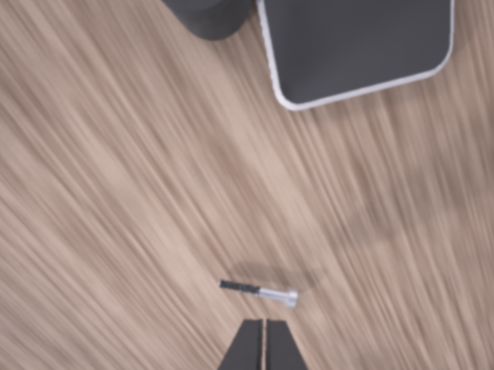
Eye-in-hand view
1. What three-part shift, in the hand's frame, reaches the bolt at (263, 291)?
1 mm left / 6 mm up / 20 mm forward
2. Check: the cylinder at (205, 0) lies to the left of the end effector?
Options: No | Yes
Yes
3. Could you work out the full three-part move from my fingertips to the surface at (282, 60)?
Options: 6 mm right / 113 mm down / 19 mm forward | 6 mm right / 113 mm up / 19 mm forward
6 mm right / 113 mm up / 19 mm forward
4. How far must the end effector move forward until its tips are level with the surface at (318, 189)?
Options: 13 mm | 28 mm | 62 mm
28 mm
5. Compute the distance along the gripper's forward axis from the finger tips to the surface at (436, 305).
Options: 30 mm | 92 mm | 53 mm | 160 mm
30 mm
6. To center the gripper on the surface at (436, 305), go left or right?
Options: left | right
right
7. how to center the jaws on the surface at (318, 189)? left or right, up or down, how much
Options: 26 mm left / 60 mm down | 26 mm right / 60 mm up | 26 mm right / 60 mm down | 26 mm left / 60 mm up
26 mm right / 60 mm up
